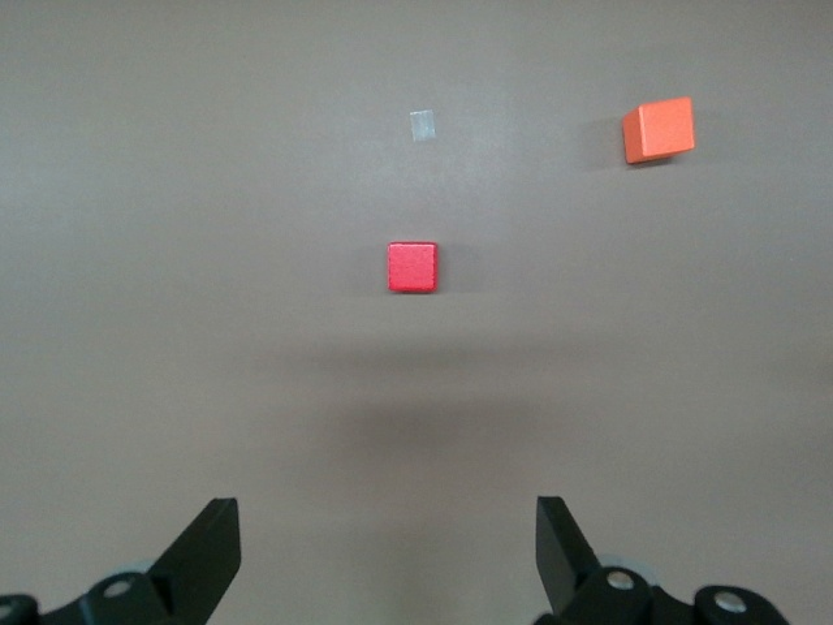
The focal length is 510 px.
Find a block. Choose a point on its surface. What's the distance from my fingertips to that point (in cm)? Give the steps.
Where the fingertips would meet: pixel (388, 508), depth: about 16.4 cm
Block: pixel (657, 129), depth: about 47.7 cm
Forward = object depth - fingertip depth = 47.7 - 16.4 = 31.3 cm
Right of the fingertips: about 23.6 cm
Down from the fingertips: about -24.2 cm
Distance = sqrt(forward^2 + right^2 + down^2) = sqrt(31.3^2 + 23.6^2 + (-24.2)^2) = 46.1 cm
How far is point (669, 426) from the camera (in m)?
0.574
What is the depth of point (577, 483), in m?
0.591
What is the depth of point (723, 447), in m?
0.575
